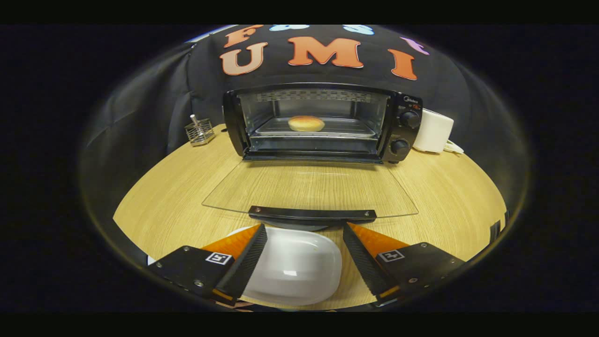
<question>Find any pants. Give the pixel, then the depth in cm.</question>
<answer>I'd need a view that shows the pants, and this one doesn't.</answer>
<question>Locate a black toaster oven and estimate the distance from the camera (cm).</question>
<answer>(403, 133), 24 cm</answer>
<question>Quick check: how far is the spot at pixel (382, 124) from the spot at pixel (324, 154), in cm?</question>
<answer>approx. 14 cm</answer>
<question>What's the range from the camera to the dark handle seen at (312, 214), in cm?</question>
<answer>approx. 17 cm</answer>
